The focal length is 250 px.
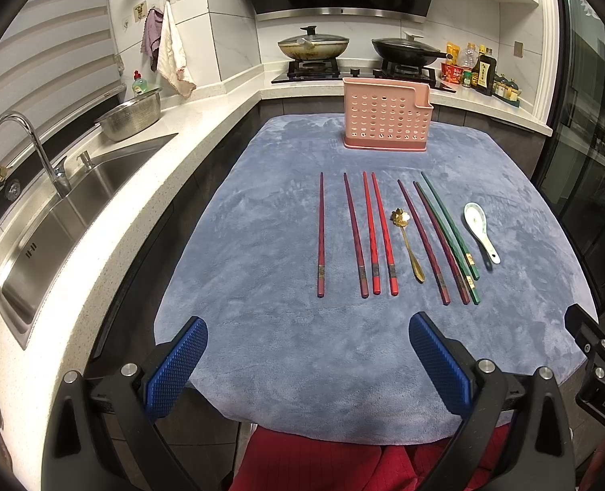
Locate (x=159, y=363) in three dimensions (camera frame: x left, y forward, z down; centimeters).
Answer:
(5.1, 7.0, 4.2)

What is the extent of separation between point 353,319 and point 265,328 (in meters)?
0.094

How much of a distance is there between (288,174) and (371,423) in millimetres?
401

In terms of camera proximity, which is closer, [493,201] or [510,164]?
[493,201]

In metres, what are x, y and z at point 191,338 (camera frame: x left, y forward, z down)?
(0.047, 0.092, 0.040)

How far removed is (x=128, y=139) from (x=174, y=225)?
502 mm

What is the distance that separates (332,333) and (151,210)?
312 mm

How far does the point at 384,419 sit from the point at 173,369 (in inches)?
8.00

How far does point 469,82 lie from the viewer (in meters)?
0.860

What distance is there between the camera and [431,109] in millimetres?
396

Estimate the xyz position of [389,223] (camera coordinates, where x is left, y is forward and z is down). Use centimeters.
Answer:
(-12.3, 33.3, -3.1)

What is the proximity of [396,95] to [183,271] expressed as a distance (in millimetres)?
474

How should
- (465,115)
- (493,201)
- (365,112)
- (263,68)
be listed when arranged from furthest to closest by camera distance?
(263,68), (465,115), (365,112), (493,201)

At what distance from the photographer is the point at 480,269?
0.265 metres

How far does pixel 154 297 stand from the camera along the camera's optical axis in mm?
337

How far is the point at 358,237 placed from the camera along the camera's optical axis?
321 mm

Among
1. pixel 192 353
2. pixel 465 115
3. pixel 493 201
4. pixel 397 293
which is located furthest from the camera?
pixel 465 115

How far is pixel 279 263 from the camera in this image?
1.000 ft

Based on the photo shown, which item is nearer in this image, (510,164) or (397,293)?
(397,293)

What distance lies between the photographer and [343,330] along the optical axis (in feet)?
0.794

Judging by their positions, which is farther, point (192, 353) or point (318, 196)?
point (318, 196)

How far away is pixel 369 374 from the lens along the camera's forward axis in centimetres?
20.7

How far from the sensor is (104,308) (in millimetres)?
230
